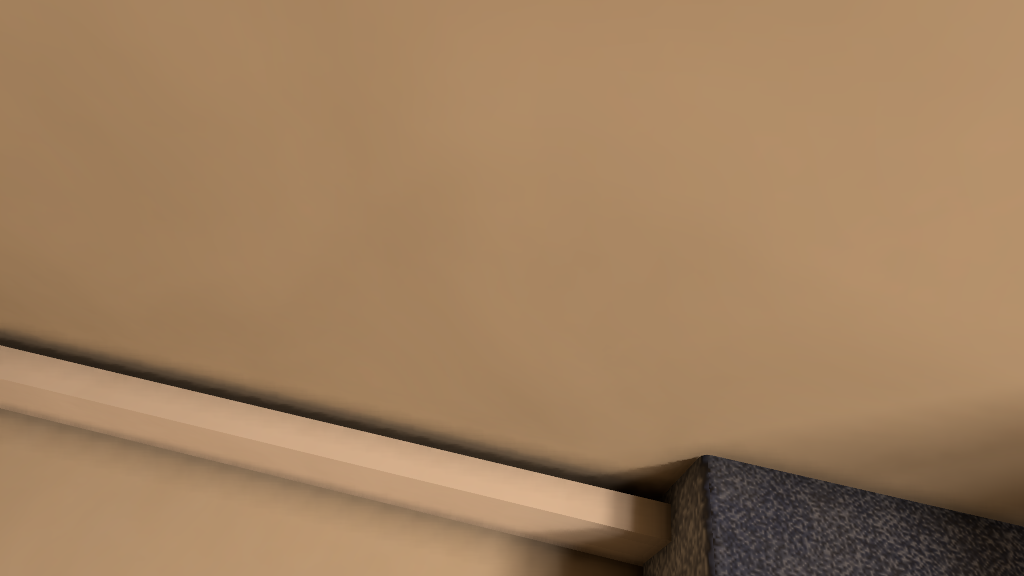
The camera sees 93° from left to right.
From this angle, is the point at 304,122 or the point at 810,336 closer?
the point at 304,122

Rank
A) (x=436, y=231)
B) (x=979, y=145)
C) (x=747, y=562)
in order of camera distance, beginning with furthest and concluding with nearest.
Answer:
(x=747, y=562) > (x=436, y=231) > (x=979, y=145)

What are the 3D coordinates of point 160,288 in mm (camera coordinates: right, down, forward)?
(-347, 0, 481)

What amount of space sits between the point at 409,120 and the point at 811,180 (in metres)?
0.227

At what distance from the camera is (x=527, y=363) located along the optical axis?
448 millimetres

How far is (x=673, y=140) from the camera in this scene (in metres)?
0.263

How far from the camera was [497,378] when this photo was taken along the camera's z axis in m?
0.478

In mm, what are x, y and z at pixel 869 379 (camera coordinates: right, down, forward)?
(272, 69, 371)

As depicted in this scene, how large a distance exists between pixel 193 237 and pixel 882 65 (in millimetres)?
477

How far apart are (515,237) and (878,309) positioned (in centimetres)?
24.3

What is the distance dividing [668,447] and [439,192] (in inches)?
14.36

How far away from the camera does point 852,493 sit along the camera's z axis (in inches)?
19.30

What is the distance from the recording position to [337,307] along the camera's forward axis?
17.47 inches

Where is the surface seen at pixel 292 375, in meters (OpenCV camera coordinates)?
(-0.254, 0.101, 0.564)

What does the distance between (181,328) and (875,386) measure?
26.03 inches

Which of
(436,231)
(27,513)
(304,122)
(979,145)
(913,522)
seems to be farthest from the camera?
(27,513)

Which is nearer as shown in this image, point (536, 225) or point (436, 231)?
point (536, 225)

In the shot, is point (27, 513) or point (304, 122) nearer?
point (304, 122)

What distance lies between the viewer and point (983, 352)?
0.328m

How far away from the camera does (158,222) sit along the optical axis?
40.5 cm

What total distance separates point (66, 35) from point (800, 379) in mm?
551

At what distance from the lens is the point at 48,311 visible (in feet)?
1.869

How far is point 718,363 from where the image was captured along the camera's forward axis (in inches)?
15.47
